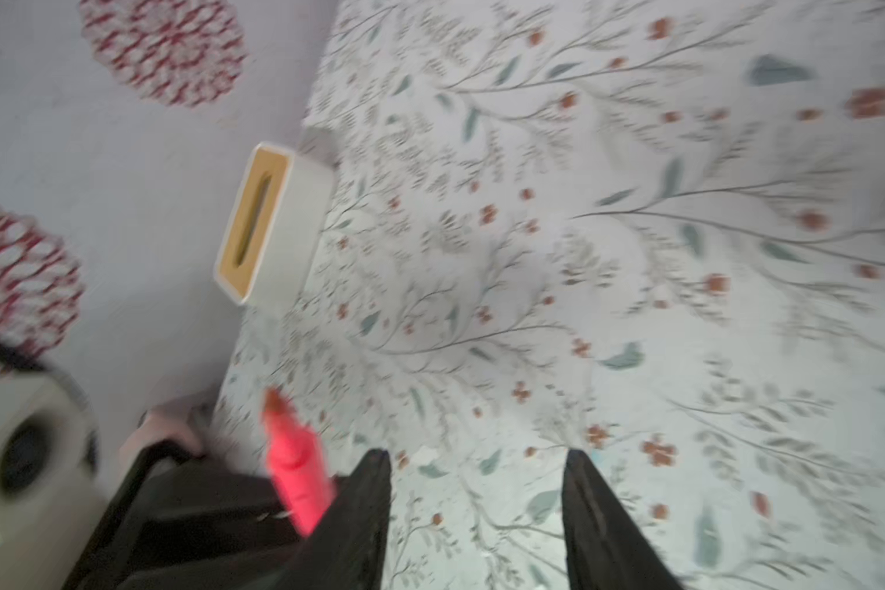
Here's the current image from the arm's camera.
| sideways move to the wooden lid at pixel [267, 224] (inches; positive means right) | -9.4 |
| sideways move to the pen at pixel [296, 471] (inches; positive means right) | -2.1 |
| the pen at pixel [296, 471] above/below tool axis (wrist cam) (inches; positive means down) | +0.9 |
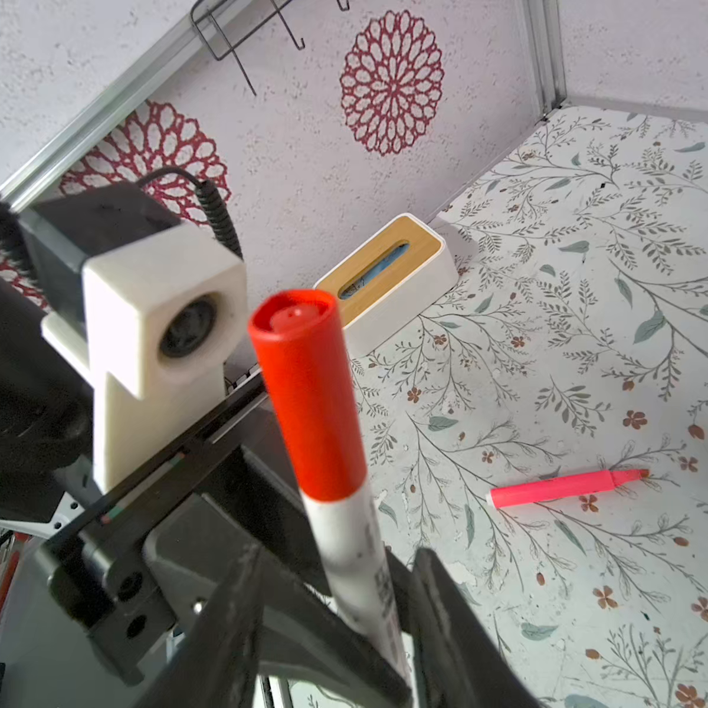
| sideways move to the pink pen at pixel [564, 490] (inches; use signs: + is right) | +7.5 |
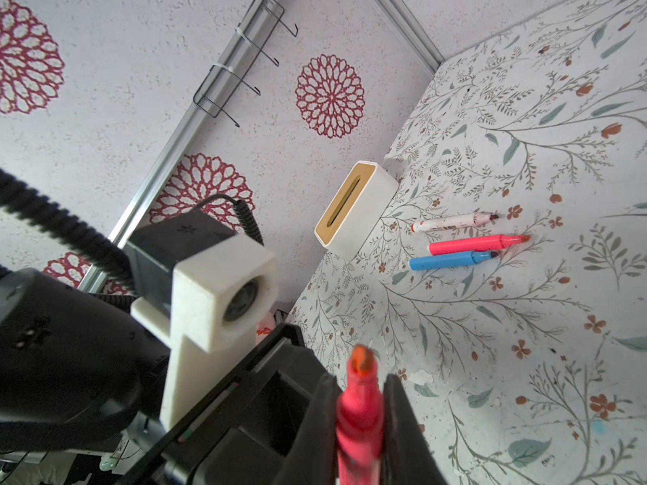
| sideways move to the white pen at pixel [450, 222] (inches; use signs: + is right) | +4.6 |
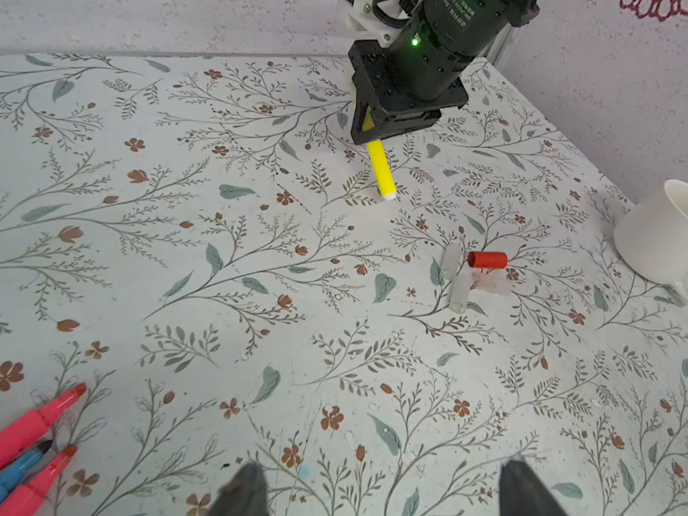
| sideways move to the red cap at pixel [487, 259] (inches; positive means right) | +4.1 |
